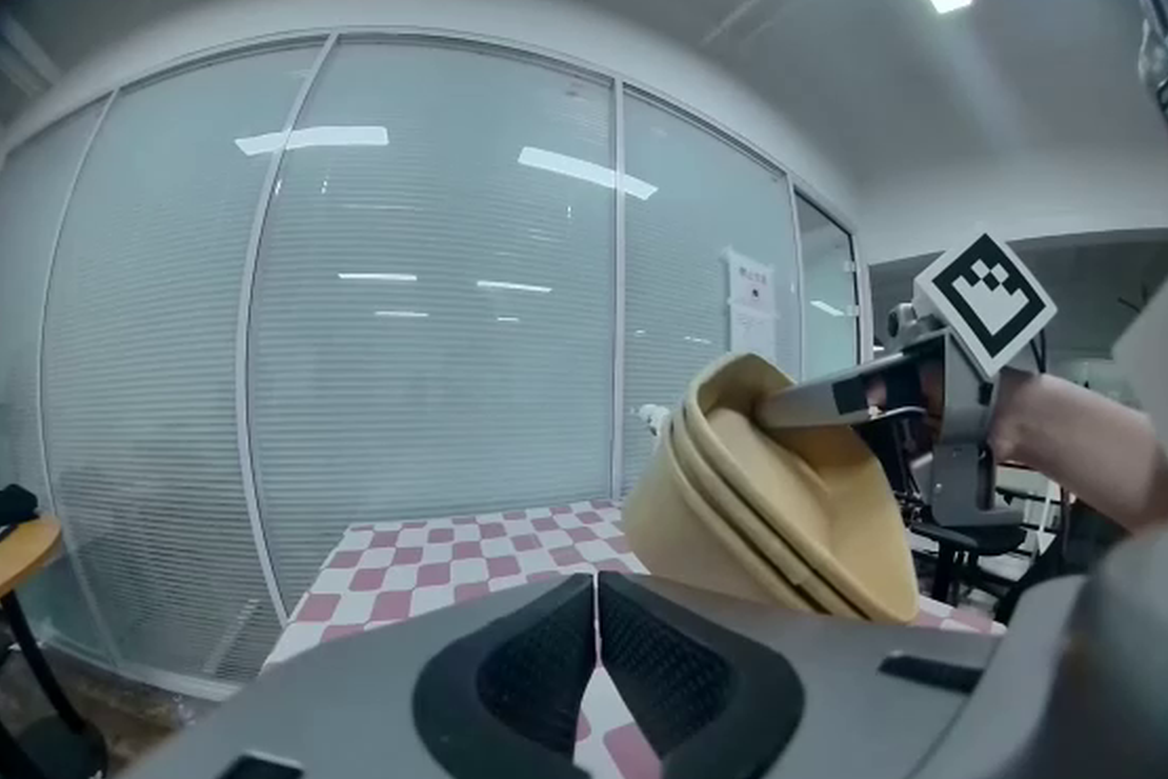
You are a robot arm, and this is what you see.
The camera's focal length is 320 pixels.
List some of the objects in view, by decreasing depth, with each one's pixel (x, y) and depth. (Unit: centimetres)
- white paper notice: [752, 331], 128.2 cm
- white paper notice: [750, 283], 126.3 cm

